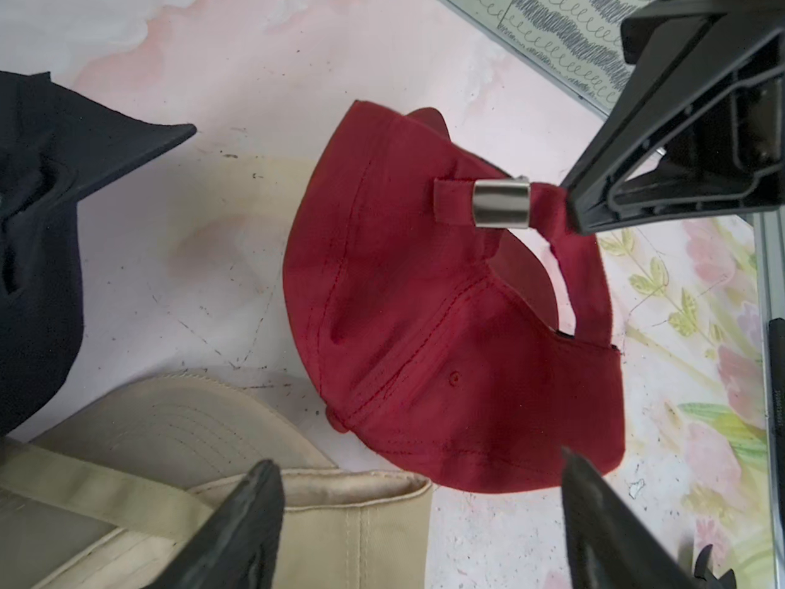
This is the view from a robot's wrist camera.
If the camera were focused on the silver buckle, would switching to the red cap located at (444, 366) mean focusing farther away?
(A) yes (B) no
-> (A)
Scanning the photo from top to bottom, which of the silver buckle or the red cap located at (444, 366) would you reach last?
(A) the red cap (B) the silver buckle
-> (A)
